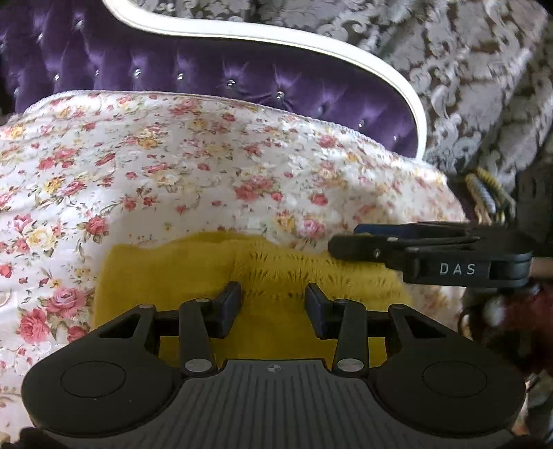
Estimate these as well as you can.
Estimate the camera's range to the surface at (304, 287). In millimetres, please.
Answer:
157 mm
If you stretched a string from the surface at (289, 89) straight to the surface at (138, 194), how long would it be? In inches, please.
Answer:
14.3 in
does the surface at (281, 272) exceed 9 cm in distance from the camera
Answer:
yes
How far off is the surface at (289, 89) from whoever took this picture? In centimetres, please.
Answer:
44.1 cm
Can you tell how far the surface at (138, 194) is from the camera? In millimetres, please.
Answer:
216 mm
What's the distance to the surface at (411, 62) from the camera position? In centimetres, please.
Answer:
43.8 cm
